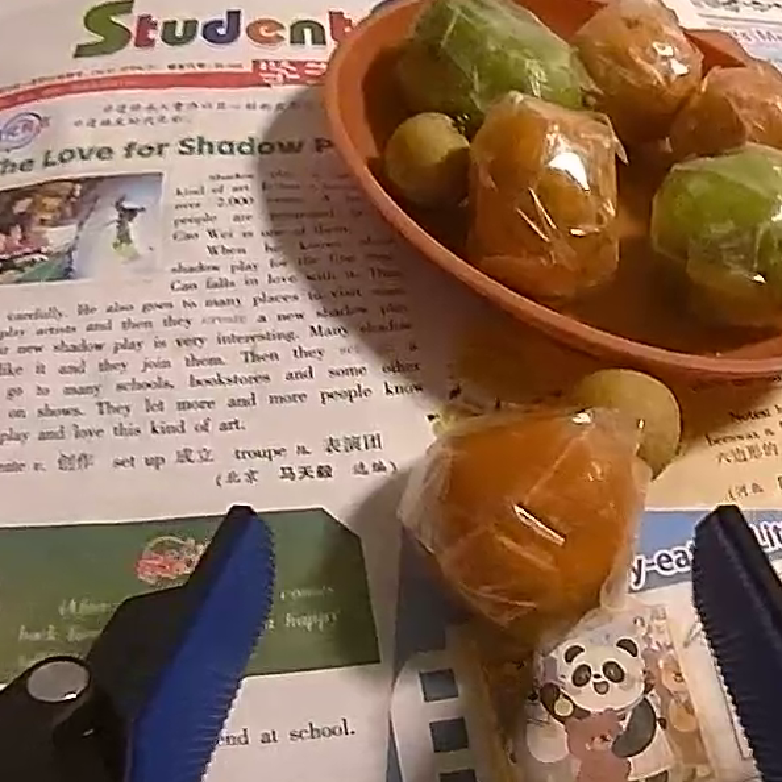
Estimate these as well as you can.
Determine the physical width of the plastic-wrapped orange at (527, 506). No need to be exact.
Somewhere near 4 centimetres.
